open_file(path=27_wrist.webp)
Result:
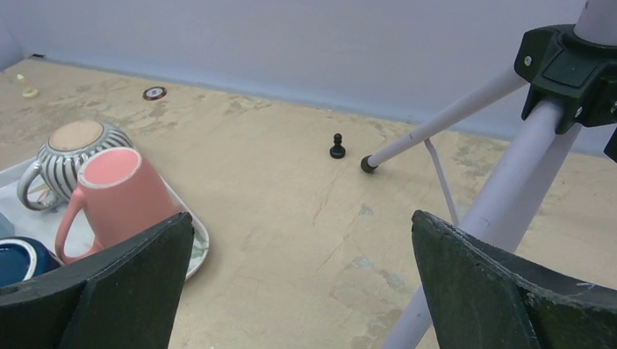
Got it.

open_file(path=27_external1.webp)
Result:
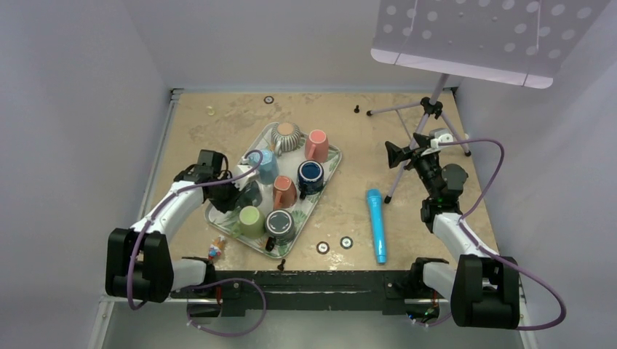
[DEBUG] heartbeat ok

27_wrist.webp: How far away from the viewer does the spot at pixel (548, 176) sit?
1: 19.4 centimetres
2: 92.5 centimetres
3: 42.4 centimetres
1

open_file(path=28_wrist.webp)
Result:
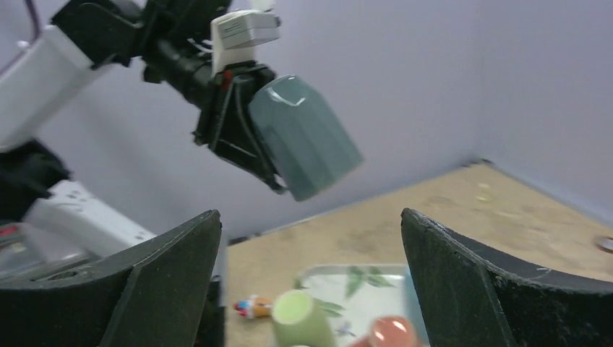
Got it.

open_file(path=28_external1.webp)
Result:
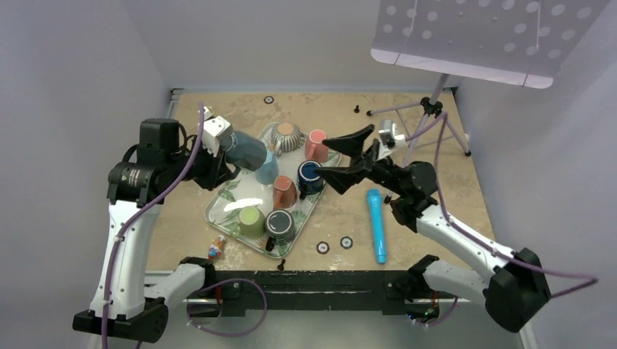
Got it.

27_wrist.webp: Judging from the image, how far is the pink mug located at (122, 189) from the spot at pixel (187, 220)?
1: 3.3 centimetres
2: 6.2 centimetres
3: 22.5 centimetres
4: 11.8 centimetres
3

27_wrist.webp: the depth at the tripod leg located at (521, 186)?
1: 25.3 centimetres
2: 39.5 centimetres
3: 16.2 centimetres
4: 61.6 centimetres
3

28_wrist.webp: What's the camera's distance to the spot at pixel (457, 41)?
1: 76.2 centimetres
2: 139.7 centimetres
1

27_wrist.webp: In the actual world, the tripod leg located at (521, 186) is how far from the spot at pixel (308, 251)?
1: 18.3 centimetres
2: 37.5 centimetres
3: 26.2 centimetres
3

